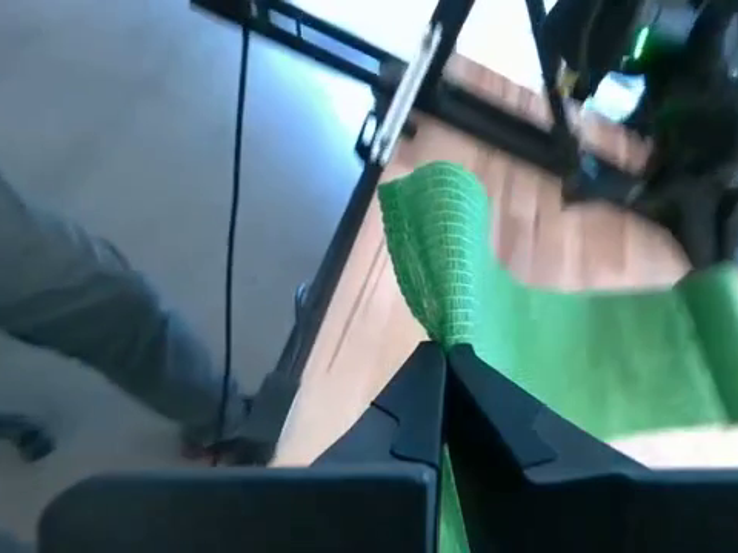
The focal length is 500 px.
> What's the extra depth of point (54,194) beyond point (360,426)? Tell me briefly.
It's 3.9 ft farther away.
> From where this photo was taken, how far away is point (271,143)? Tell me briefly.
It's roughly 5.1 ft from the lens.
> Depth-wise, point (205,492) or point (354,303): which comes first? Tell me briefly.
Point (205,492).
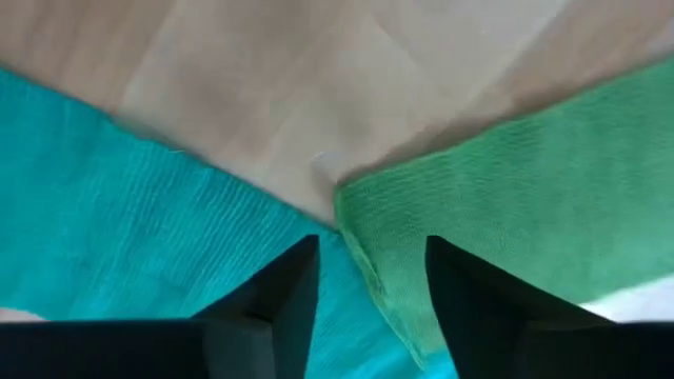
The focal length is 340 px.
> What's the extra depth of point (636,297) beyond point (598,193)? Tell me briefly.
It's 0.1 ft farther away.
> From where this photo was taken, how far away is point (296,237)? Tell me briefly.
It's roughly 0.4 ft from the lens.
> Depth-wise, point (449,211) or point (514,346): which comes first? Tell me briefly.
Point (514,346).
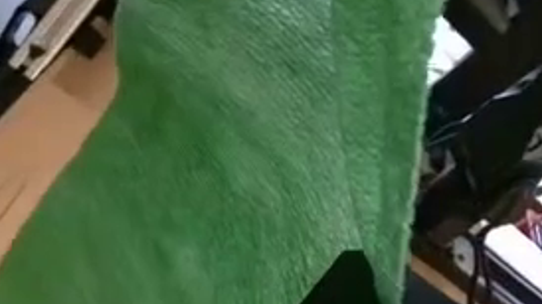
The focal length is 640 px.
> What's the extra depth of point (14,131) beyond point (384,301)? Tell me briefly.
It's 1.0 ft farther away.
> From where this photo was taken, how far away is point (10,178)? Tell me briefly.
It's roughly 1.3 ft from the lens.
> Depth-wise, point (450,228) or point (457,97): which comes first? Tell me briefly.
Point (450,228).
